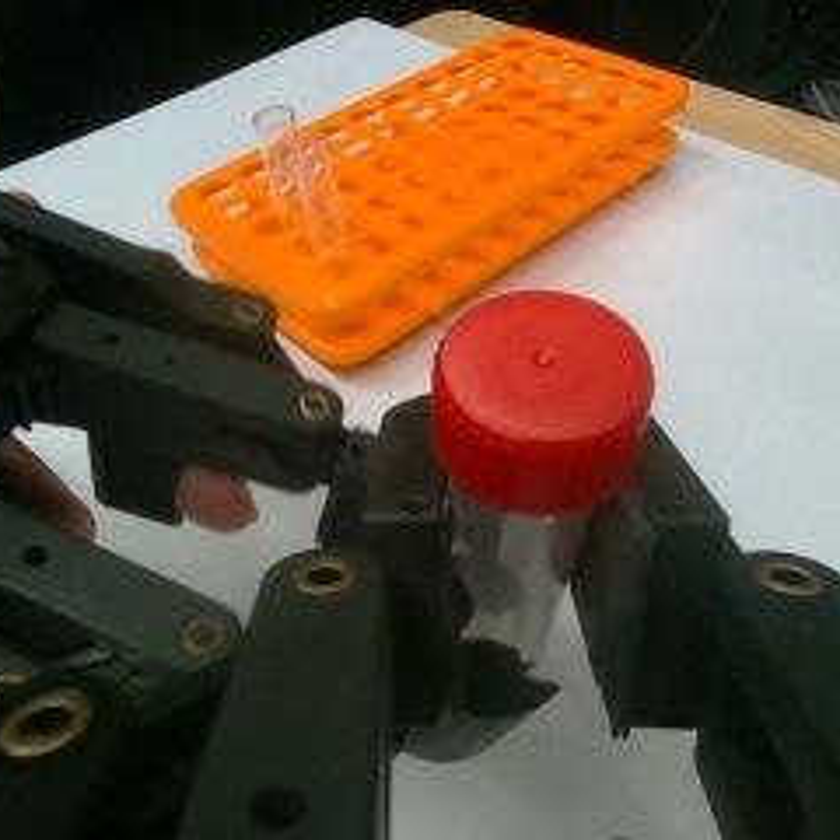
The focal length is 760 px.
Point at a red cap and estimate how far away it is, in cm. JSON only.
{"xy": [544, 372], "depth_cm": 7.3}
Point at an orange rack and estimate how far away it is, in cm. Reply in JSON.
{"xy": [505, 138], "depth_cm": 36.0}
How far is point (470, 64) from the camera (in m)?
0.418
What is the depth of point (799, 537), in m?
0.256
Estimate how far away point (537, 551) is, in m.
0.082
